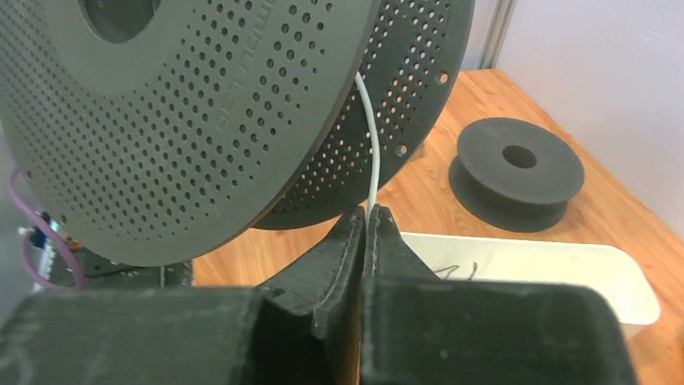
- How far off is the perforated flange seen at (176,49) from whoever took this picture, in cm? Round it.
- roughly 12 centimeters
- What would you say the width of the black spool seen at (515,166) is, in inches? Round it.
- roughly 7 inches
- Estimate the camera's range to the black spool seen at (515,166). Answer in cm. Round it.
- roughly 66 centimeters
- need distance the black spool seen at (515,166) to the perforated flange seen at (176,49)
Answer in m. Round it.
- roughly 0.61 meters
